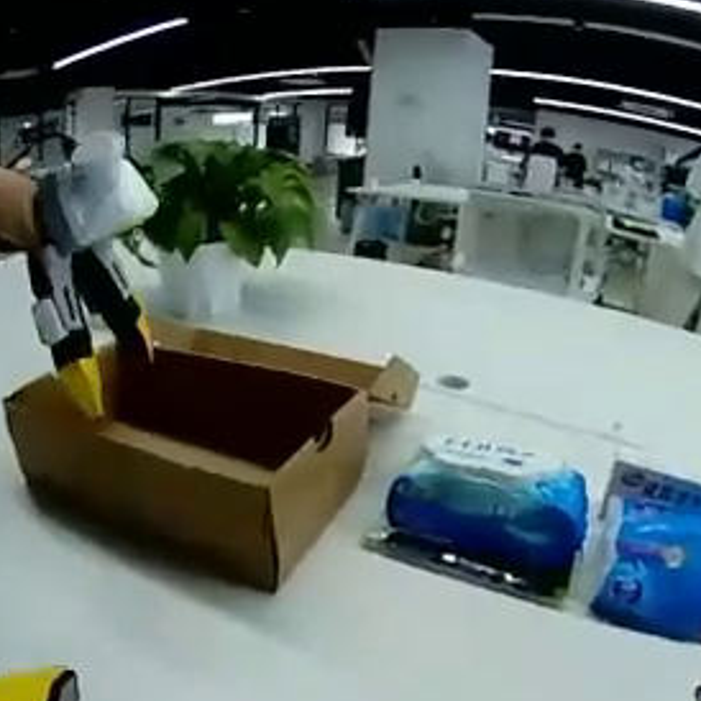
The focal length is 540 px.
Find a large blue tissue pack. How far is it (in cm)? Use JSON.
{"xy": [497, 505], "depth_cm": 37.2}
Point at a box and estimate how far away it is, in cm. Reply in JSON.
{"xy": [223, 454], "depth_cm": 49.7}
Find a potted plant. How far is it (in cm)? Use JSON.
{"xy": [236, 200], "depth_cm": 74.4}
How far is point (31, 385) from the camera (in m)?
0.419
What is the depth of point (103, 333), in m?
0.778
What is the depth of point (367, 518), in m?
0.433
